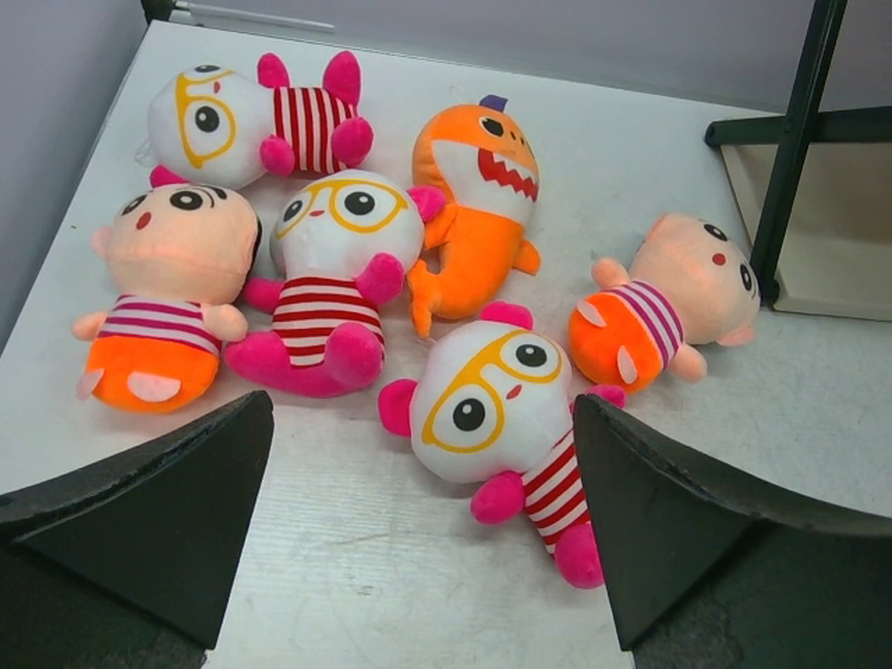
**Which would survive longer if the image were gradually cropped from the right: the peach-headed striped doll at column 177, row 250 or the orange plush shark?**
the peach-headed striped doll

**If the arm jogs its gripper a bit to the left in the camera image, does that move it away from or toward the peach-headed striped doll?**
toward

